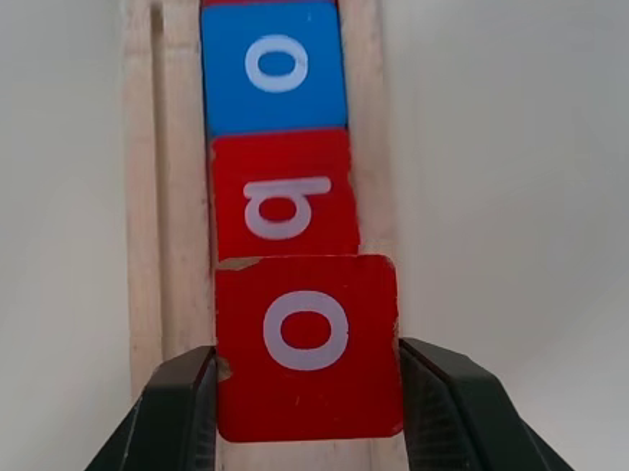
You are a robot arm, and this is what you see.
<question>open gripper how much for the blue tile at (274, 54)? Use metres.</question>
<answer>0.028m</answer>
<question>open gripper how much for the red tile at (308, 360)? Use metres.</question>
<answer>0.030m</answer>
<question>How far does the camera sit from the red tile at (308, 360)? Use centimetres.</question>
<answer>9.5cm</answer>
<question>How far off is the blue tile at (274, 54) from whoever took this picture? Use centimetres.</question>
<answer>11.5cm</answer>
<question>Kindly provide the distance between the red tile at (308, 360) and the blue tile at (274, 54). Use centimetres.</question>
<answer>6.4cm</answer>
